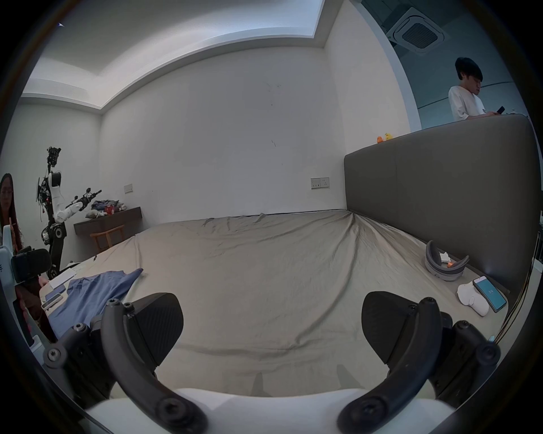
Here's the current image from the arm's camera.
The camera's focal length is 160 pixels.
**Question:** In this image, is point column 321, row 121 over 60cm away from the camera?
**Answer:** yes

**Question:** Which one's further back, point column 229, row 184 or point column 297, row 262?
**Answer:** point column 229, row 184

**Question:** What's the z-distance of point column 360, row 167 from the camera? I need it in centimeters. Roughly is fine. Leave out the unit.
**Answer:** 104

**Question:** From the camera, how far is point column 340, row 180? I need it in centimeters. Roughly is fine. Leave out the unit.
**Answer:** 139

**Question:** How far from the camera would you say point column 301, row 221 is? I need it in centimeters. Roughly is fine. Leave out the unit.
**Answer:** 114

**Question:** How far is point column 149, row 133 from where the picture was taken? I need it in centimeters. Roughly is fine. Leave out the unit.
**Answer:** 131

